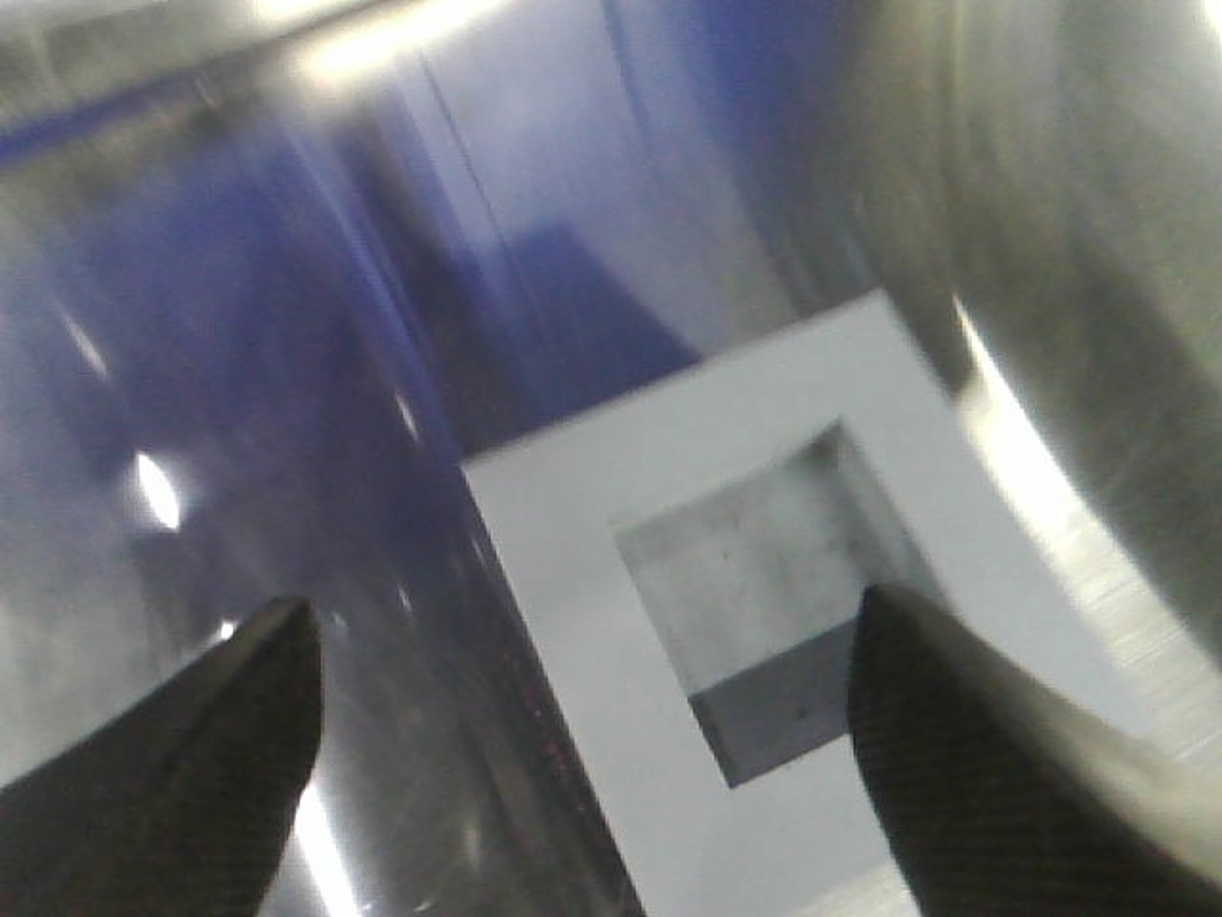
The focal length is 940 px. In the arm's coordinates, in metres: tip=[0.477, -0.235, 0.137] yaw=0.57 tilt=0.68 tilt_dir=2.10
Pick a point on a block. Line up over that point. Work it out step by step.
Block: at (571, 575)
Going straight down, the gripper lands at: (578, 674)
Offset right in the picture ≈ -0.001 m
Offset up in the picture ≈ 0.016 m
Picture right, in the arm's axes = (cos(yaw), sin(yaw)) = (cos(0.57), sin(0.57)) = (0.842, 0.540)
Picture up, in the arm's axes = (-sin(yaw), cos(yaw)) = (-0.540, 0.842)
Move = offset right × picture right + offset up × picture up = -0.001 × (0.842, 0.540) + 0.016 × (-0.540, 0.842) = (-0.009, 0.013) m
Goal = tip + move = (0.477, -0.235) + (-0.009, 0.013) = (0.468, -0.222) m
Length of the move = √((-0.009)² + 0.013²) = 0.016 m
Lined up already (within 0.02 m)? 0.016 < 0.02, so yes
